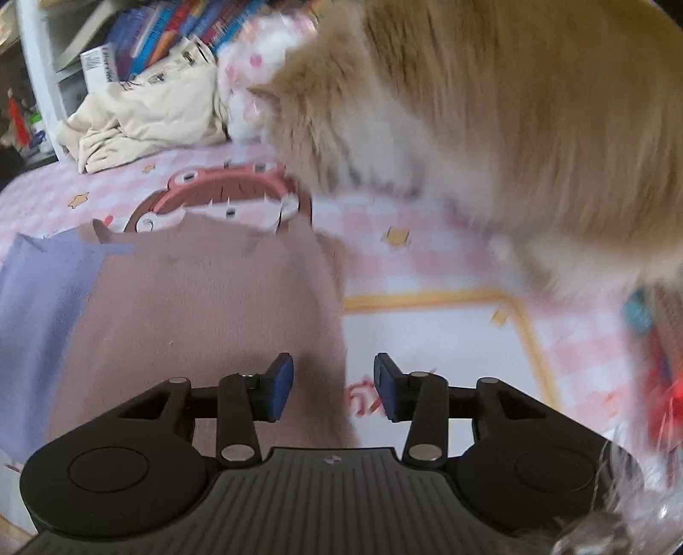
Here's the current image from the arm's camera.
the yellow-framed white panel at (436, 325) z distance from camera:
0.218 m.
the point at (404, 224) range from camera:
0.286 m.
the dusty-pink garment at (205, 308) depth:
0.170 m.
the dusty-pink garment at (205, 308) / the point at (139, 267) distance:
0.092 m.
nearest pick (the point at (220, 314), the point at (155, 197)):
The point at (220, 314).
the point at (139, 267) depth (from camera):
0.214 m.
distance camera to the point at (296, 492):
0.045 m.
